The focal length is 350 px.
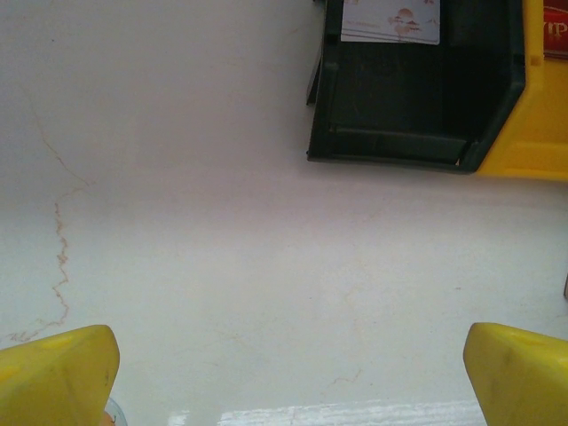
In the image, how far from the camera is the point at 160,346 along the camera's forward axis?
9.57 inches

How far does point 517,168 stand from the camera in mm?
240

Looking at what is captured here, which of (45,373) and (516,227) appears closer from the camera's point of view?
(45,373)

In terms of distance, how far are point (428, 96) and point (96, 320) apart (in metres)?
0.301

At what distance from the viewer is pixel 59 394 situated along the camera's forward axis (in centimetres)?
7.3

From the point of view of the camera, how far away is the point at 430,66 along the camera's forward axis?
0.280 metres

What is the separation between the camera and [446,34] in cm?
27.7

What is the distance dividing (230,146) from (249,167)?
2.2cm

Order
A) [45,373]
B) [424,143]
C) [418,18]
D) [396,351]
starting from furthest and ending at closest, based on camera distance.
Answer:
[418,18] → [396,351] → [424,143] → [45,373]

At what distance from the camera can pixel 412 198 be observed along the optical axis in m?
0.270

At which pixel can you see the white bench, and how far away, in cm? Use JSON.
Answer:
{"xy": [222, 248], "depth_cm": 25.5}

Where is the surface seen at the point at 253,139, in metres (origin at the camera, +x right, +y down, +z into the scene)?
(-0.024, -0.056, 0.267)

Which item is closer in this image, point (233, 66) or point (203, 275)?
point (203, 275)

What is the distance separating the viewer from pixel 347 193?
0.267 m

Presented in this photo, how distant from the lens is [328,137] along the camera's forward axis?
0.227 metres

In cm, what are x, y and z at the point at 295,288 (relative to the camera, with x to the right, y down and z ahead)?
(0.8, 5.6, 25.5)

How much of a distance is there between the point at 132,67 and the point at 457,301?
0.306 meters

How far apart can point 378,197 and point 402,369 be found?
0.419 feet
